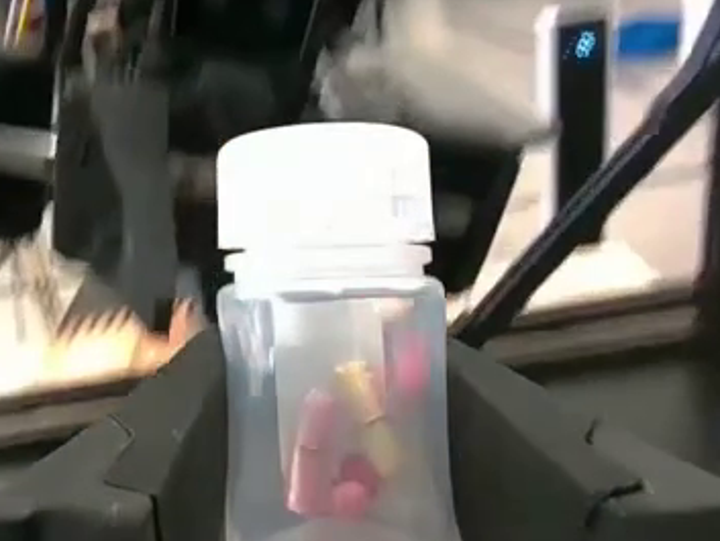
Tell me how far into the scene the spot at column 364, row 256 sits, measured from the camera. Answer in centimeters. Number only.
9.1
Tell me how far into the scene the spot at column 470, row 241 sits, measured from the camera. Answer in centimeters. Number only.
22.2
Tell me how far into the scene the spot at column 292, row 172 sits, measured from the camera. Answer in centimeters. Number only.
9.1
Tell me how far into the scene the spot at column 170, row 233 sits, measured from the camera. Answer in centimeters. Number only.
15.3
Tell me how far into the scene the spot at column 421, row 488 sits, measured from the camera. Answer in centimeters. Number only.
9.1
